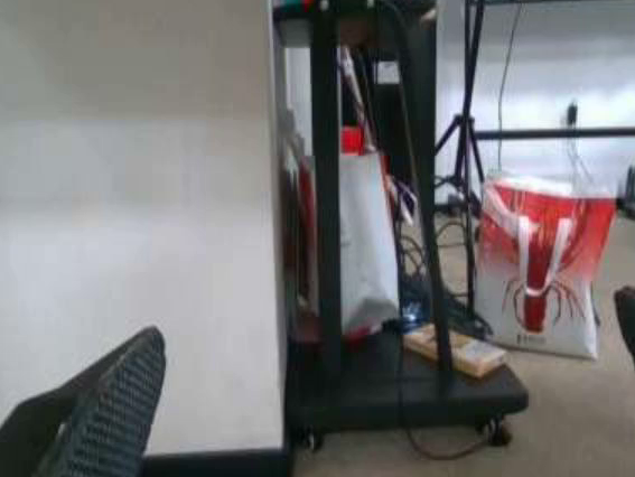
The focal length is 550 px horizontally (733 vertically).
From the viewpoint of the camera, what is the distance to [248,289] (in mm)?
804

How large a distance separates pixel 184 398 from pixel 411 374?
16.10 inches

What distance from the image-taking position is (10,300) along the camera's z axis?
795 millimetres

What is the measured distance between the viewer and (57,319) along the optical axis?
0.802m

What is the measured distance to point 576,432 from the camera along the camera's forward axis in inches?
37.48

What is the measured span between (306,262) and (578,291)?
0.622 meters

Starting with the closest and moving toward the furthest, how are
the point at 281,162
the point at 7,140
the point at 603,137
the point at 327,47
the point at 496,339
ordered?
1. the point at 7,140
2. the point at 327,47
3. the point at 281,162
4. the point at 496,339
5. the point at 603,137

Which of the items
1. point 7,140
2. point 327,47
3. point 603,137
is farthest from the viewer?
point 603,137

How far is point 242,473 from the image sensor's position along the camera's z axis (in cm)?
84.0

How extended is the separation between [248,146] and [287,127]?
29.9cm

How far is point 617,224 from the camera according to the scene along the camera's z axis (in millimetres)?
2608

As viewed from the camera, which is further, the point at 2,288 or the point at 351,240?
the point at 351,240

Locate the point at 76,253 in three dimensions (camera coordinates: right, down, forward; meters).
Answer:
(-0.341, 0.017, 0.788)

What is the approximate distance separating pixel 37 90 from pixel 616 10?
2884 millimetres

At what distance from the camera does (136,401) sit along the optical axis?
10.0 cm

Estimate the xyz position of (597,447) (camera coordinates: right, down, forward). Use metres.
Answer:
(0.487, 0.273, 0.913)

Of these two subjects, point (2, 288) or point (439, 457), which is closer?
point (2, 288)

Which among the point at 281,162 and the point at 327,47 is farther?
the point at 281,162

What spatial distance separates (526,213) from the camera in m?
1.245

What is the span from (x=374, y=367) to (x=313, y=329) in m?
0.154

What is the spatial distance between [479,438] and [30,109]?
807 mm

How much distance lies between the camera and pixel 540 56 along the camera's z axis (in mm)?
2819

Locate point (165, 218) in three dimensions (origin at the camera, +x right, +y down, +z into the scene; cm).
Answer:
(-21.5, -1.9, 78.5)
